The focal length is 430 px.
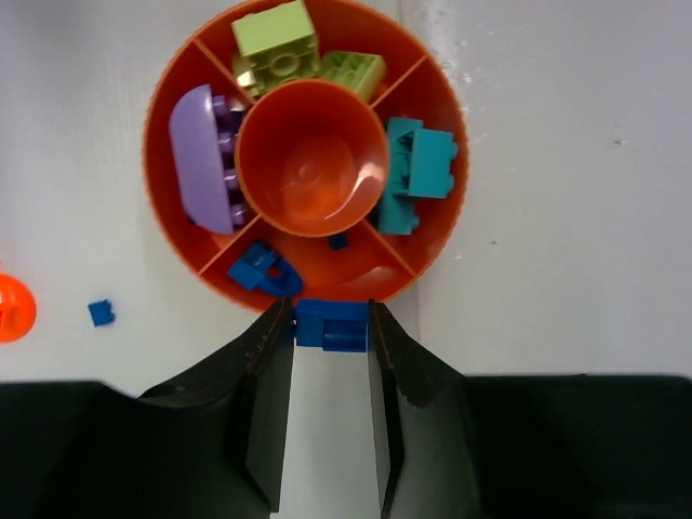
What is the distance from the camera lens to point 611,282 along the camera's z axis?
0.316 meters

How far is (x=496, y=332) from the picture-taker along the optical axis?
1.022 ft

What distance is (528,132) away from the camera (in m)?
0.293

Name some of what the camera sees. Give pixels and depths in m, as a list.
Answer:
- tray (449, 102): 0.200 m
- wedge (361, 265): 0.259 m

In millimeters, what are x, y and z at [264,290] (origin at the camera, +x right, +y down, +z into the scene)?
(-45, 16, 223)

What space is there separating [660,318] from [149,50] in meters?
0.411

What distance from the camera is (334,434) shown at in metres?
0.313

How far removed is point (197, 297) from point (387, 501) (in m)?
0.229

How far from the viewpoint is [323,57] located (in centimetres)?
23.2

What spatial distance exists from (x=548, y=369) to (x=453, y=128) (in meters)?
0.212

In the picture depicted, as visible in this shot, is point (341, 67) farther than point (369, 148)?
Yes

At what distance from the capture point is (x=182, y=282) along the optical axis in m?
0.286

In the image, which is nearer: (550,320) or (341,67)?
(341,67)

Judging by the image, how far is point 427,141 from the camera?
0.201 metres

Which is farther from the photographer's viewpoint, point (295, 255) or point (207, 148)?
point (295, 255)

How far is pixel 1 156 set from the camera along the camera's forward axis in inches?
10.33

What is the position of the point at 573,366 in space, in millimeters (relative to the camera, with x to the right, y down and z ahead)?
(171, 81, 322)

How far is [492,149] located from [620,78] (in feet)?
0.344
